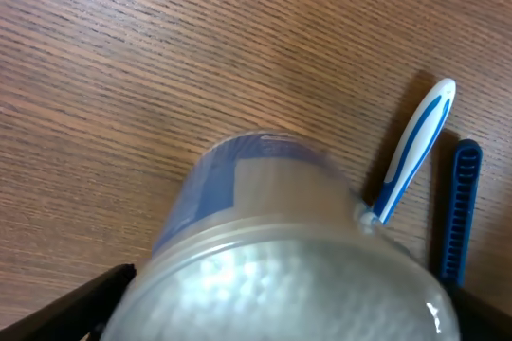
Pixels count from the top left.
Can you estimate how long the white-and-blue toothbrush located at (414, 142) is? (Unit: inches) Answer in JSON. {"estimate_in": 2.6}
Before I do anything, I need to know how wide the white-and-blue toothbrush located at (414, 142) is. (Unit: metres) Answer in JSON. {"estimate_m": 0.013}
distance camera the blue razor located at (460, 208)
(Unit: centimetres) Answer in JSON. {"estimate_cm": 14.6}
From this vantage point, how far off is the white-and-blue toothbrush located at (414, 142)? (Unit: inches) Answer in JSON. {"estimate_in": 5.1}
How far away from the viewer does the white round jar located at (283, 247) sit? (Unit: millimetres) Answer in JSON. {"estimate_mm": 60}
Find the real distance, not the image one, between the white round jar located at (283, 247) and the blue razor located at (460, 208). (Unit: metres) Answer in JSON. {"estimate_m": 0.122}
